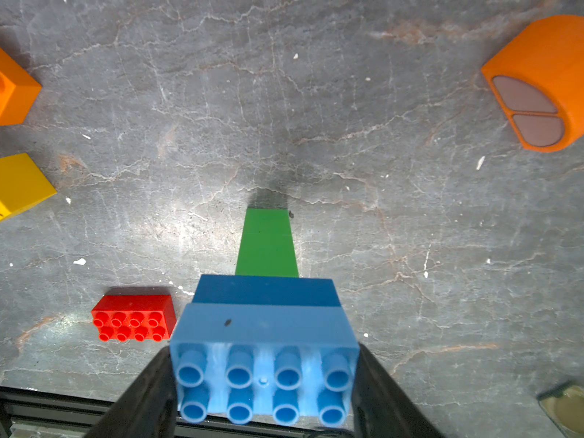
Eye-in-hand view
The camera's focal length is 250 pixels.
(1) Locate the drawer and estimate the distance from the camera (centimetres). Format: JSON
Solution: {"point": null, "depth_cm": null}
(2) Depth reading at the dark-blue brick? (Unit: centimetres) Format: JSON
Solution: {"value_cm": 10.2}
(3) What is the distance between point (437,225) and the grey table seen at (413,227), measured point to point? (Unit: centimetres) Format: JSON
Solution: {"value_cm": 1.8}
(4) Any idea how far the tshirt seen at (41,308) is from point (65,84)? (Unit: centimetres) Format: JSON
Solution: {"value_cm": null}
